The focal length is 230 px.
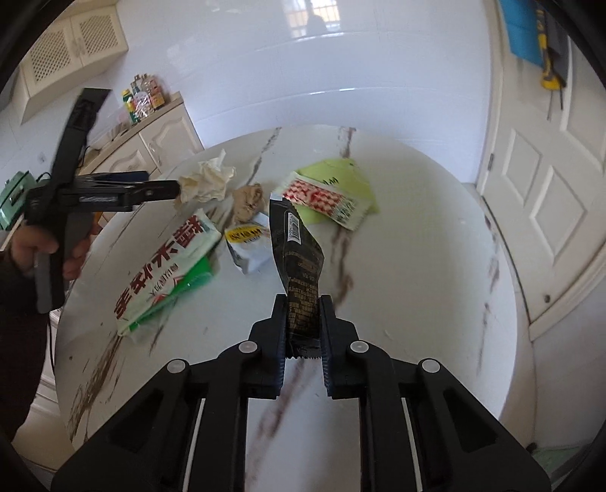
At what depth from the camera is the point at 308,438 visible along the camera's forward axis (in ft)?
0.27

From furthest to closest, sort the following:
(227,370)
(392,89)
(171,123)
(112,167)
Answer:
(171,123) > (392,89) > (112,167) > (227,370)

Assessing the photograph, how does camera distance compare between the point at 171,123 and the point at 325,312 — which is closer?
the point at 325,312

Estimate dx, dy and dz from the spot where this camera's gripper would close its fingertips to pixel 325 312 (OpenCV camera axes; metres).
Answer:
(0.010, -0.007, -0.029)

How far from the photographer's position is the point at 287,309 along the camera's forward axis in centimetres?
10.6

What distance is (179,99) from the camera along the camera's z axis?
95.3 cm

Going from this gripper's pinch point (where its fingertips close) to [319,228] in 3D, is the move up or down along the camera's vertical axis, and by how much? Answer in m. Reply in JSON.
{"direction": "up", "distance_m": 0.049}

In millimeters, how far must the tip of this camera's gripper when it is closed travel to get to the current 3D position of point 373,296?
41

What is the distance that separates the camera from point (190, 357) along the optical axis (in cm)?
12.5

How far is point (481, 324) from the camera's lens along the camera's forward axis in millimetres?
94

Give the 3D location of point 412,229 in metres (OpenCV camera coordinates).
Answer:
(0.080, -0.011, 0.156)

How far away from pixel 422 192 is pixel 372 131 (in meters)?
1.00

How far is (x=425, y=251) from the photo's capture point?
14.0 centimetres

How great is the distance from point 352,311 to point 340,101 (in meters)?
1.07

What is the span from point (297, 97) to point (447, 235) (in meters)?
1.06

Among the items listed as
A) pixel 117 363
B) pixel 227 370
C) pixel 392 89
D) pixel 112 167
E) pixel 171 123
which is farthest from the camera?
pixel 171 123

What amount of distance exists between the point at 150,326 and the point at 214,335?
0.07 m

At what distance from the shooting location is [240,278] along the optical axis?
0.16 metres

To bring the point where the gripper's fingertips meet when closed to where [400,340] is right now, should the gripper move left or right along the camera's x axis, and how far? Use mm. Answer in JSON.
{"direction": "right", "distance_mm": 51}

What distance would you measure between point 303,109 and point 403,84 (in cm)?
48.9

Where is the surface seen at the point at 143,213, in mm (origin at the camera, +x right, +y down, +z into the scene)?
(-227, -45, 280)

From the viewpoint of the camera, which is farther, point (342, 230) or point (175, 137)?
point (175, 137)

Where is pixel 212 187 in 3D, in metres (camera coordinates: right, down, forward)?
(-0.094, -0.060, 0.229)

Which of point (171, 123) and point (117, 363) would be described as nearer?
point (117, 363)

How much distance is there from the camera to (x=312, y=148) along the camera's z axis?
0.28 m

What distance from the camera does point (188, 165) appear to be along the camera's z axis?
0.34m

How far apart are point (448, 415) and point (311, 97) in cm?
115.6
